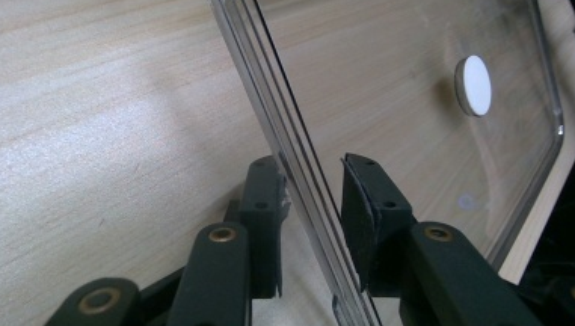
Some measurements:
Is the distance from the camera to the disc seen at (476, 86) greater than the distance to the spot at pixel (233, 118)? yep
How far is the spot at pixel (314, 301) away from the disc seen at (476, 86) (metres)? 0.15 m
Estimate the distance between the camera and the spot at pixel (314, 301). Give it in metres. 0.13 m
When you look at this picture and think about how far things are from the camera, which would you say is nearer, the spot at pixel (571, 55) or the spot at pixel (385, 35)? the spot at pixel (385, 35)
